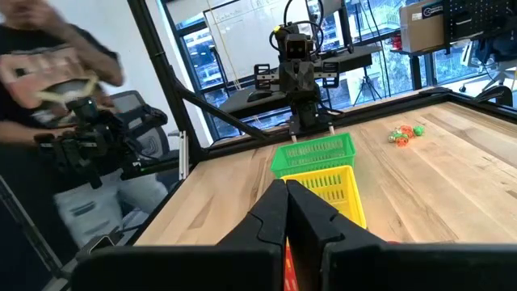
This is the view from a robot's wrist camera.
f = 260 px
Along the gripper's pointing direction, the yellow basket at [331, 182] lies ahead of the fingertips by 269 millimetres.
To center on the yellow basket, the arm must translate right.
